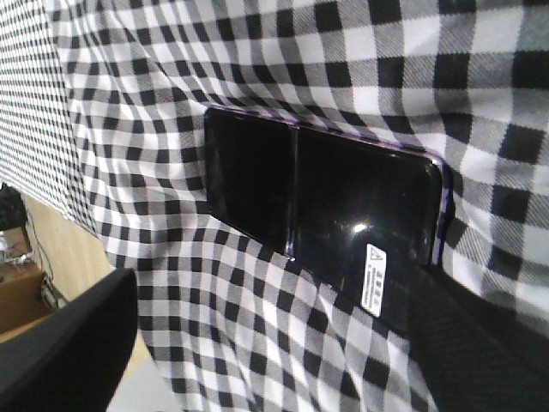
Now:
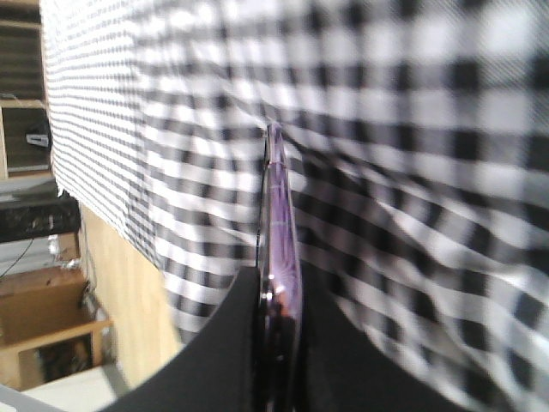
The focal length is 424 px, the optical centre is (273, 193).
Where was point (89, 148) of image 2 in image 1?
[21, 134]
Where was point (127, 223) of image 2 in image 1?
[69, 204]
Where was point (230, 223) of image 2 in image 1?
[162, 181]
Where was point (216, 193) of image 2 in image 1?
[142, 155]
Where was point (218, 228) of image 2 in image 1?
[150, 188]
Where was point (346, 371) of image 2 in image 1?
on the gripper
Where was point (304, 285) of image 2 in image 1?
on the gripper
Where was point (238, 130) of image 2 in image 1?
[153, 92]
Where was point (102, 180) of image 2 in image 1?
[38, 164]
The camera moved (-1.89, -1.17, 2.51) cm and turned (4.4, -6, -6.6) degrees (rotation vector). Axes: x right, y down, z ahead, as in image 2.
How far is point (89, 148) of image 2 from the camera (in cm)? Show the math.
In image 1: (21, 134)
Lens distortion: small
With the camera's turn undone = (21, 134) rotated by (-4.4, 6, 6.6) degrees = (86, 145)
Parallax in x = 86 - 89 = -3 px, too small to triangulate
Depth by eye: about 85.3 cm
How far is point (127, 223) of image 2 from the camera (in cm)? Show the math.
In image 1: (69, 204)
Lens distortion: small
With the camera's turn undone = (69, 204) rotated by (-4.4, 6, 6.6) degrees = (119, 215)
Parallax in x = 119 - 127 = -8 px, too small to triangulate
Depth by eye: about 71.0 cm
